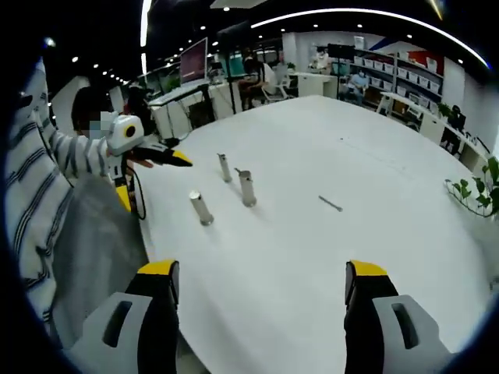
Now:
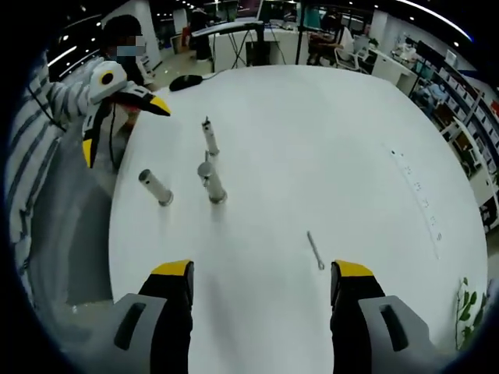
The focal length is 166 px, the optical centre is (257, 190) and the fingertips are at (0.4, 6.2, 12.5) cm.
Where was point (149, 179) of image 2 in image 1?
[200, 195]
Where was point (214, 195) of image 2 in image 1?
[251, 198]
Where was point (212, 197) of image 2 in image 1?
[249, 201]
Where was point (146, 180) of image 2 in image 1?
[198, 196]
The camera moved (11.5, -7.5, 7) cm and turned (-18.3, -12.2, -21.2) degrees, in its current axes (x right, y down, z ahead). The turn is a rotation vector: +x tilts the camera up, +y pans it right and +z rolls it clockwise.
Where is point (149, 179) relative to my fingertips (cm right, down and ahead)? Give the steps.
In image 1: (200, 195)
Lens distortion: too large to triangulate
Depth by eye ≈ 17.3 cm
Right of the camera ≈ -13.3 cm
Down from the camera ≈ -1.4 cm
From the fingertips = (right, down, depth) − fingertips = (-13.3, -1.4, 17.3) − (0.4, 6.2, 12.5) = (-13.7, -7.6, 4.8) cm
Between the fingers? no
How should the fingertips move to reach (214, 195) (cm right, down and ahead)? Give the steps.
In image 1: (251, 198)
Lens distortion: small
With the camera's turn undone = (251, 198) rotated by (18.3, 12.2, 21.2) degrees = (294, 149)
Parallax in x = 294 − 214 = 80 px
Pixels from centre = 294 − 257 = 37 px
Depth = (focal length × move right − pixels from centre × move ahead) / parallax = (166 × 11.5 − 37 × 7) / 80 = (1909 − 259) / 80 = 1650 / 80 = 20.6 cm
Right of the camera = (x − centre x) × depth / focal length = (214 − 257) × 20.6 / 166 = -5.3 cm
Down from the camera = (y − centre y) × depth / focal length = (195 − 190) × 20.6 / 166 = 0.6 cm
From the fingertips = (right, down, depth) − fingertips = (-5.3, 0.6, 20.6) − (0.4, 6.2, 12.5) = (-5.7, -5.6, 8.1) cm
Between the fingers? no
